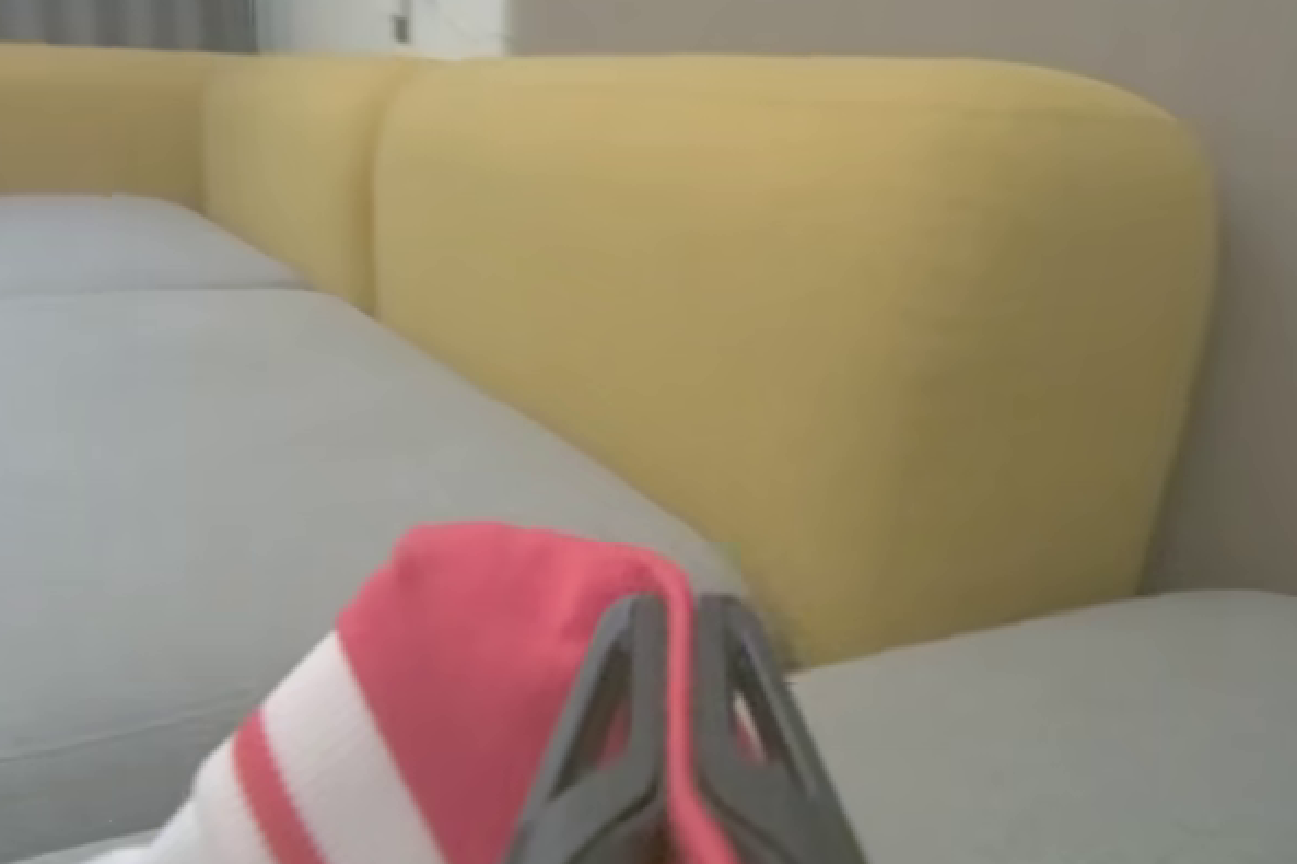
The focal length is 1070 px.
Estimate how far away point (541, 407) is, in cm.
111.2
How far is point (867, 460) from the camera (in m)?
0.718
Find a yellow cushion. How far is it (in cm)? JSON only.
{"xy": [821, 278], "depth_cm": 72.4}
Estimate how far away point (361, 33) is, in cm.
239.2
